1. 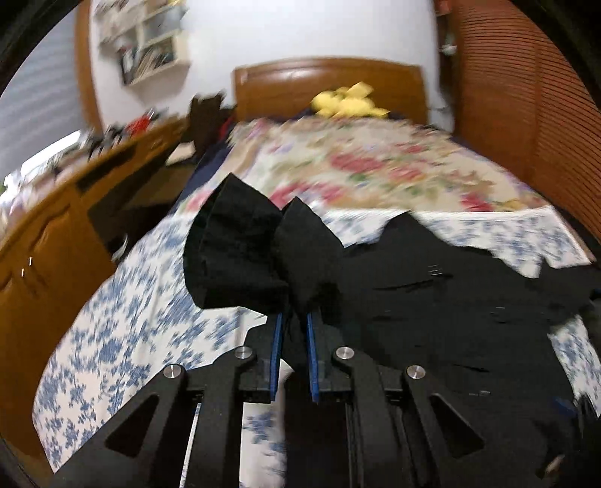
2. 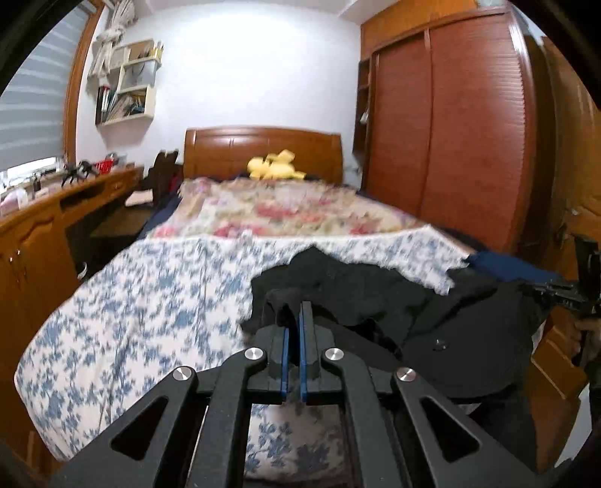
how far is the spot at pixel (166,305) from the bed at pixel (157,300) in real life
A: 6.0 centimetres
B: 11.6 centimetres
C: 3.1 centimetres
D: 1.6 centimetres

C

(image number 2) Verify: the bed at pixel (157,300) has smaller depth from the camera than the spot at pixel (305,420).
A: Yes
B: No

B

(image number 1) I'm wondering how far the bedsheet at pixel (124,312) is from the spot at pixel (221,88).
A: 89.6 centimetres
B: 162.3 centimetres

B

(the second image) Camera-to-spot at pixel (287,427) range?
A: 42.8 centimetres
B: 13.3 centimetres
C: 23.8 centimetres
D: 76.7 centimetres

C

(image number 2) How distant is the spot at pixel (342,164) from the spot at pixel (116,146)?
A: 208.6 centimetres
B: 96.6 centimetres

A

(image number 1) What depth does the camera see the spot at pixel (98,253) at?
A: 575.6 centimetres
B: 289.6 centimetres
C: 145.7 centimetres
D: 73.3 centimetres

D

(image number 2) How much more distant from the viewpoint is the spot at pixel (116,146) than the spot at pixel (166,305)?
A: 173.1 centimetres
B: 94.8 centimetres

B

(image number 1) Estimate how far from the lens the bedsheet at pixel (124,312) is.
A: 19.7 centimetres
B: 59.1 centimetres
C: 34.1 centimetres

C

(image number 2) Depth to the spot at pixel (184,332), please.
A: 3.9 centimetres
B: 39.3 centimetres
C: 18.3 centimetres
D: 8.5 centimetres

B

